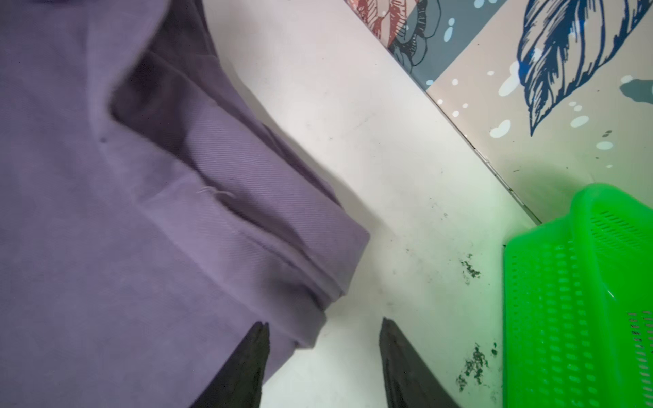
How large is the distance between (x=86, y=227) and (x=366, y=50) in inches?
13.44

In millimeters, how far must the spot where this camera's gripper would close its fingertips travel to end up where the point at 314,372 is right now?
119

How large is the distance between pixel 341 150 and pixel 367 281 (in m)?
0.13

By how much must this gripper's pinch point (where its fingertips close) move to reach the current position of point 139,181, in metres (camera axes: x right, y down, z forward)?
(-0.096, -0.061, 0.022)

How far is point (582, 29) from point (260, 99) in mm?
339

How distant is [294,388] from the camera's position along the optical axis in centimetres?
17.8

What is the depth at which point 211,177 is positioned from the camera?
0.438ft

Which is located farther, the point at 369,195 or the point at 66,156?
the point at 369,195

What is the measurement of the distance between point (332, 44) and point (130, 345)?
34.1 centimetres

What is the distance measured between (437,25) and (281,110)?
0.818 ft

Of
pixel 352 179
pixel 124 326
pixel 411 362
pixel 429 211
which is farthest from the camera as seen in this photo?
pixel 429 211

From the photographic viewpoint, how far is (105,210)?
0.482 feet

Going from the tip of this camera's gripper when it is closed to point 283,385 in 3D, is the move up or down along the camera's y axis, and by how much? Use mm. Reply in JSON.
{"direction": "down", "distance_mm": 81}

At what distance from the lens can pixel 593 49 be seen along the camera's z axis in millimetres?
236

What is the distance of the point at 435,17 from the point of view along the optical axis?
306 millimetres

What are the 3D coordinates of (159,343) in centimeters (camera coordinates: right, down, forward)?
(-10.4, 8.3, 14.3)

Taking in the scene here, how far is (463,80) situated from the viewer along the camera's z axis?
32.6 centimetres

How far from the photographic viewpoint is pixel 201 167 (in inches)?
5.29

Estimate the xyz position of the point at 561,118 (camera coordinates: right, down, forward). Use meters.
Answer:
(0.293, -0.097, 0.282)

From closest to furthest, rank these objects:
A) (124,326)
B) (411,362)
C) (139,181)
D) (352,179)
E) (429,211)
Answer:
(411,362) < (139,181) < (124,326) < (352,179) < (429,211)

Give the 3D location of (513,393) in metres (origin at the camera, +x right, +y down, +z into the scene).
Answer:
(0.184, 0.174, 0.222)

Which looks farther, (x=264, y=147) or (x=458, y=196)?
(x=458, y=196)

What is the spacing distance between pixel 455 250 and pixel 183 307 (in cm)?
27.3

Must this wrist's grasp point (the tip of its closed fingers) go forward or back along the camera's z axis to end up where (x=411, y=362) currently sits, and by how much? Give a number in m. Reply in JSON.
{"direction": "back", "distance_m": 0.025}

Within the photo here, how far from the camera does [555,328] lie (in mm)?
203

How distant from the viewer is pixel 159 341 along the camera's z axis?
0.14m

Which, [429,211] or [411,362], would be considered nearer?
[411,362]
